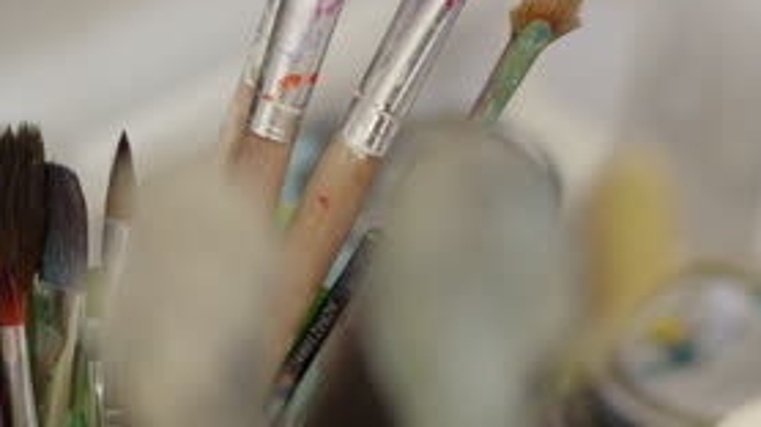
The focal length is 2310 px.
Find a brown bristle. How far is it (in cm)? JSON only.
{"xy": [15, 206], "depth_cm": 34.1}
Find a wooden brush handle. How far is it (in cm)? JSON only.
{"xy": [316, 242], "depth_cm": 35.7}
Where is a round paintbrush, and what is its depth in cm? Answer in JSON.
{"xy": [409, 47], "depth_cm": 35.6}
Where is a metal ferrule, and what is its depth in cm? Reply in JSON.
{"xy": [310, 4], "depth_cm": 35.4}
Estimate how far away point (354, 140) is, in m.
0.35
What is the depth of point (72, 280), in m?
0.34
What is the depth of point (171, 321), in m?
0.34
